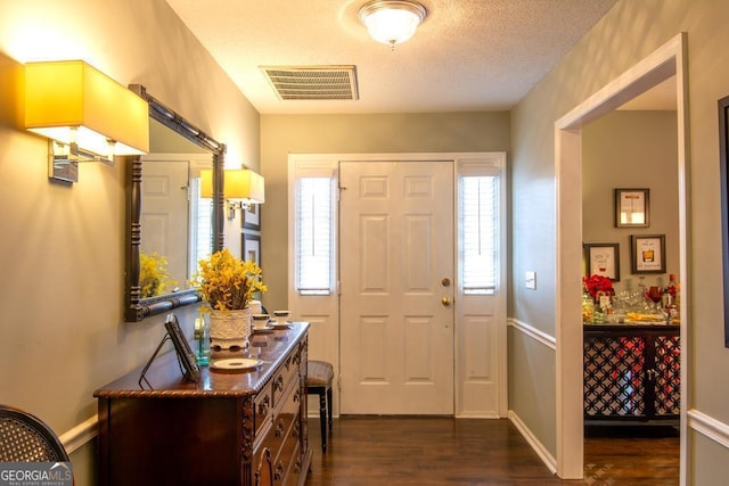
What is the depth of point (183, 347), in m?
1.706
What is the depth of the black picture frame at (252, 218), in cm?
378.7
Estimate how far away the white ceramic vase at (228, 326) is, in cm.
220.7
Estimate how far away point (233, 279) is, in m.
2.197
